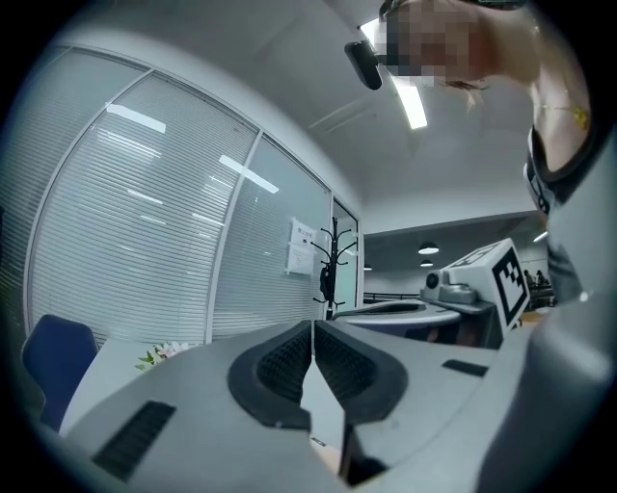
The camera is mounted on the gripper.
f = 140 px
In this picture, how far from the camera is pixel (410, 247)? 14.3 ft
Compare pixel (249, 280) with pixel (416, 349): which one is closer to the camera? Pixel (416, 349)
Estimate how far from the lens pixel (352, 298) is. 6.7 ft
Distance of pixel (345, 120) from the lens? 5.1 ft
Report the depth value at pixel (355, 186). 8.0 ft
Distance of pixel (421, 350) from camera < 0.36 ft? Return a boolean. True
How much distance lies between pixel (421, 350) and pixel (352, 298), point to point? 7.2 ft
